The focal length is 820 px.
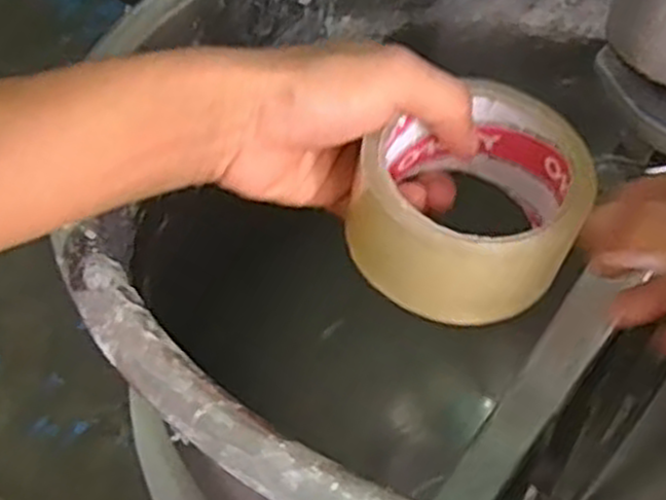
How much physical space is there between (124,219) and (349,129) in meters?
0.18

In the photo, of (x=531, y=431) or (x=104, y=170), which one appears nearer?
(x=104, y=170)

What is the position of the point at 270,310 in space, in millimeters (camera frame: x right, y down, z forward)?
(-58, 57, 765)

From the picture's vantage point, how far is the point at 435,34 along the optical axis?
63.8 cm

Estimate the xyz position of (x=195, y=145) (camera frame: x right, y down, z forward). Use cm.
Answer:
(-5.2, -3.9, 30.8)

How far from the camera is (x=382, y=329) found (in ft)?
2.53

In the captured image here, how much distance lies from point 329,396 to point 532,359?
1.259 ft

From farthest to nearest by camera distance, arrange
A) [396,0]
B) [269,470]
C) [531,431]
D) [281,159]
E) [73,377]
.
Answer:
[73,377], [396,0], [531,431], [281,159], [269,470]

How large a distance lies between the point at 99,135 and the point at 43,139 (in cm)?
2.0

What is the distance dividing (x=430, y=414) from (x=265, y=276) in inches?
8.24

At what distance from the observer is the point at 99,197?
30.6 cm

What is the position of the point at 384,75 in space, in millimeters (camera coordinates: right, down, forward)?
(20, -67, 312)

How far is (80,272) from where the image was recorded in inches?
12.51

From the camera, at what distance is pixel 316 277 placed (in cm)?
76.7

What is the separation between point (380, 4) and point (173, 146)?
34.7 cm

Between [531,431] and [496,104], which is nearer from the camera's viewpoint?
[496,104]

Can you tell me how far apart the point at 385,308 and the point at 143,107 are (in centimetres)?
49.8

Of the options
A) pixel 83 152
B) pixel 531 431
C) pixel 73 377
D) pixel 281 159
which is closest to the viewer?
pixel 83 152

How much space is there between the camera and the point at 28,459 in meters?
1.03

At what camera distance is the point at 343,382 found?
0.77m

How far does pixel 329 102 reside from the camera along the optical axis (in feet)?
1.00

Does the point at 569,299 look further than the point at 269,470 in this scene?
Yes

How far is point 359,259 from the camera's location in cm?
34.1
